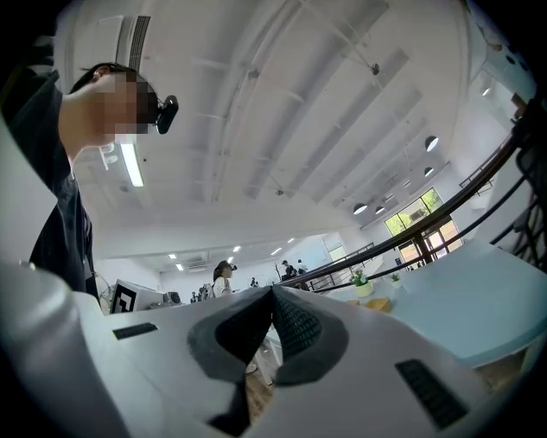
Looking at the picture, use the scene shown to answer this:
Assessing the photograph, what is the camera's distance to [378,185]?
192.76 inches

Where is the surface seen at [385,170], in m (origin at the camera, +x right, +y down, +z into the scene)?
(4.620, -2.012, 4.220)

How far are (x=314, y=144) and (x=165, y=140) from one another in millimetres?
3304

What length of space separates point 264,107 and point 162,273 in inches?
284.91

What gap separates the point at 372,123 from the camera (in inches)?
105.22

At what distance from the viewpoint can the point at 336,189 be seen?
187.23 inches

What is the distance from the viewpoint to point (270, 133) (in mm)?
2468

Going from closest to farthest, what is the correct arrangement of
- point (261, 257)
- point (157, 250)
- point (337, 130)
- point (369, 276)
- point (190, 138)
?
1. point (369, 276)
2. point (190, 138)
3. point (157, 250)
4. point (337, 130)
5. point (261, 257)

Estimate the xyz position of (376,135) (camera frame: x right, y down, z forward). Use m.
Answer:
(3.164, -2.599, 3.000)

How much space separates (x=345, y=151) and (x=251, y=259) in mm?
5899

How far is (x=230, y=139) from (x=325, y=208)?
4.584 meters

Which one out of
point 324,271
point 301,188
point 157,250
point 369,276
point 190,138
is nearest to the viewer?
point 369,276

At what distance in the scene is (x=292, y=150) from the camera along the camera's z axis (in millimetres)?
3064

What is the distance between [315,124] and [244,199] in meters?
2.737

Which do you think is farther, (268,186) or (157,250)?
(268,186)

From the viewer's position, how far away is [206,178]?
2.601 metres

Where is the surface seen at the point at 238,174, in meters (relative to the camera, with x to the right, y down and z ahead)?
(-0.871, -1.087, 3.063)

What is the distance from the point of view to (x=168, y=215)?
2.546m

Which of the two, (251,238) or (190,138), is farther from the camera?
(251,238)

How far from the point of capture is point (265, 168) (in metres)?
3.218

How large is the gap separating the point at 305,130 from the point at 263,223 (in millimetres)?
2604

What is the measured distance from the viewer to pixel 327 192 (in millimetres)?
4679

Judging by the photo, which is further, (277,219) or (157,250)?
(277,219)
